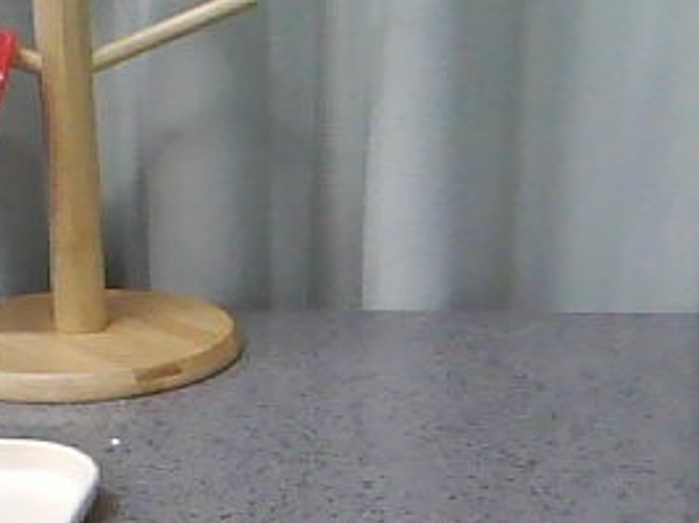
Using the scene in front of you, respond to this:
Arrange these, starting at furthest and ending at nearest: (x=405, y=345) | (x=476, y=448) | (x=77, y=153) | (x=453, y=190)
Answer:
(x=453, y=190) → (x=405, y=345) → (x=77, y=153) → (x=476, y=448)

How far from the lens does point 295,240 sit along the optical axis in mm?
692

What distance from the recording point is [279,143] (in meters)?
0.681

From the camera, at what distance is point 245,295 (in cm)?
69.3

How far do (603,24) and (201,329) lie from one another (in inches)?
9.77

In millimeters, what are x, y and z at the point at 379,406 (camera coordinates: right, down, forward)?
(13, 60, 536)

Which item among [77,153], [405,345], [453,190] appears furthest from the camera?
[453,190]

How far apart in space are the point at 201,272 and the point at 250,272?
0.027 m

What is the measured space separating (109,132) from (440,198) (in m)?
0.175

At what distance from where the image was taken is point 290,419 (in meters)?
0.520

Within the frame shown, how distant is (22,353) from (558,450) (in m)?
0.236

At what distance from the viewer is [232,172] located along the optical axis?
0.675 m

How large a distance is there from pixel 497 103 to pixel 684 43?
9.2 cm

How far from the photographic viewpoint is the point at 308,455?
1.585ft

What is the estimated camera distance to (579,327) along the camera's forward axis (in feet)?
2.162

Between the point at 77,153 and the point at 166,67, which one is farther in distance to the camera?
the point at 166,67

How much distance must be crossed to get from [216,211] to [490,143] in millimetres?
145

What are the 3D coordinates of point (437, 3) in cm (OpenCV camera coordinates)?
(4.2, -12.4, 64.1)

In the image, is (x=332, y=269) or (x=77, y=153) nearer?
(x=77, y=153)

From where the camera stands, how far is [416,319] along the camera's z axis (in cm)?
66.5

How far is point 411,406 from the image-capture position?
1.761 ft

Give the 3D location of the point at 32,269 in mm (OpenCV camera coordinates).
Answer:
(-173, 4, 698)

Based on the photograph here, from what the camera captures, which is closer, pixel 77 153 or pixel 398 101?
pixel 77 153
